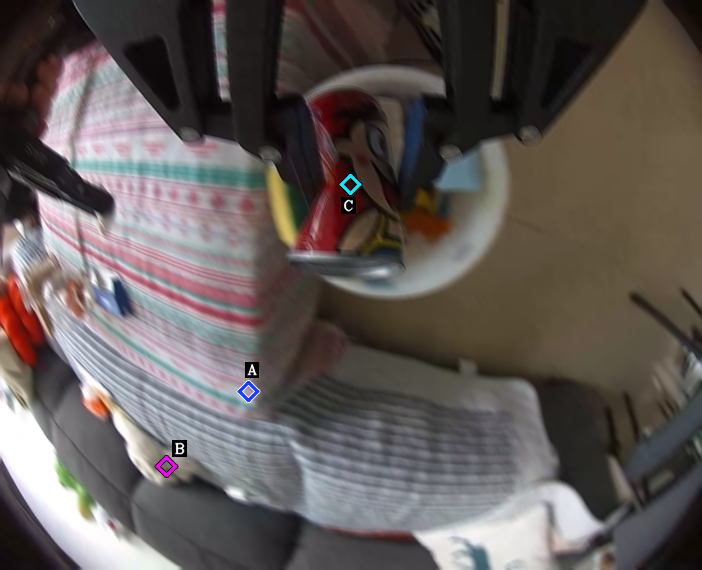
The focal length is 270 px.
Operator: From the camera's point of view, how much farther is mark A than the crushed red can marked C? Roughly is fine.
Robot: about 224 mm
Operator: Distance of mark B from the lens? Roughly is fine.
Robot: about 428 mm
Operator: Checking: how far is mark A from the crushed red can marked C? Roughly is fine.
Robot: about 328 mm
